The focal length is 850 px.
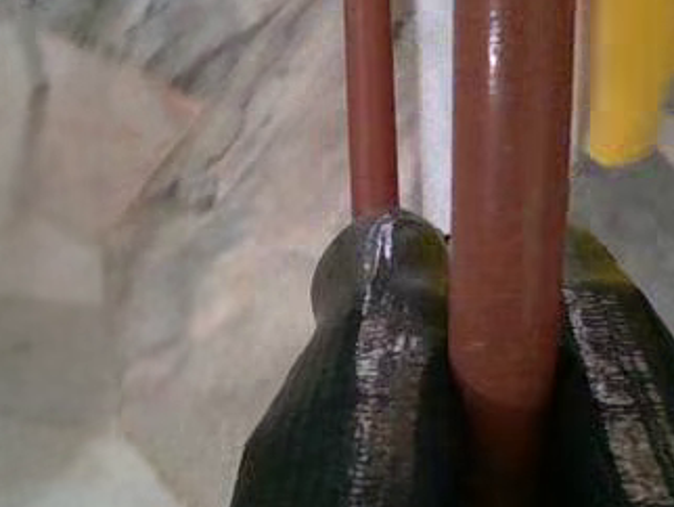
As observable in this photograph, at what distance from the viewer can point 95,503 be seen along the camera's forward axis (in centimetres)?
84.1

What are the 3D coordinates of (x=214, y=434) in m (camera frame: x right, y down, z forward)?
(-0.118, 0.175, 0.848)

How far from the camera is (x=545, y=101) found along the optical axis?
6.2cm

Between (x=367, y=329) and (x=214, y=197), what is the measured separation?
0.90 meters

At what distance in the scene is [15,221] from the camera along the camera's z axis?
3.207ft

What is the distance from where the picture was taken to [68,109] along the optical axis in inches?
40.72

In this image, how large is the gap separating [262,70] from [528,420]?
0.98 meters

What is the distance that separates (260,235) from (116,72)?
30.4 cm

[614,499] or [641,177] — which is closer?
[614,499]

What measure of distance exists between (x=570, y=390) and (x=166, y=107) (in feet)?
3.25

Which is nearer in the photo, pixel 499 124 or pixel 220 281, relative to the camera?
pixel 499 124

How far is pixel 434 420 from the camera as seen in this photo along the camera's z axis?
6.1 cm

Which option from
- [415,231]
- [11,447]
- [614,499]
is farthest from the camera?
[11,447]

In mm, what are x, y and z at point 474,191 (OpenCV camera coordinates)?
(10, -5, 63)

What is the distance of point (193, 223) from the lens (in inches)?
37.10

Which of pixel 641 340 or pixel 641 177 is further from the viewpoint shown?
pixel 641 177

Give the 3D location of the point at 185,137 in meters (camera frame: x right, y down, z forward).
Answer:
(-0.175, -0.135, 0.990)

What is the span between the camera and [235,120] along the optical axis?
3.249 feet

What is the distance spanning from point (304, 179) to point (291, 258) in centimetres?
9.6

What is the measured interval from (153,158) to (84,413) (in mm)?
293

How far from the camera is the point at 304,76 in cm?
100.4

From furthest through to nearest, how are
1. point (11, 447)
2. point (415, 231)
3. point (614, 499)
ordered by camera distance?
1. point (11, 447)
2. point (415, 231)
3. point (614, 499)

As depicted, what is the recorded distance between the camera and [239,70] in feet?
3.35
